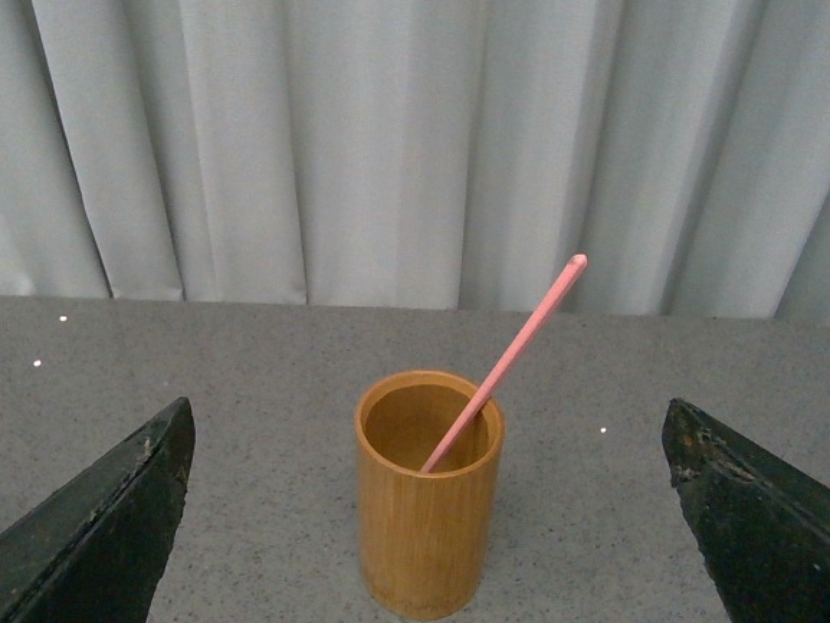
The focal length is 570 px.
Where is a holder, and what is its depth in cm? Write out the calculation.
Location: (426, 507)
Edges: (358, 494), (494, 494)
Apparent size = 494 − 358 = 136 px
Physical size ≈ 7.3 cm
Depth = focal length × physical size / apparent size = 570 × 7.3 / 136 = 30.6 cm
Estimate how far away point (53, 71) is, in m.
0.508
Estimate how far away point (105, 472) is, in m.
0.078
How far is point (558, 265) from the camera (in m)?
0.614
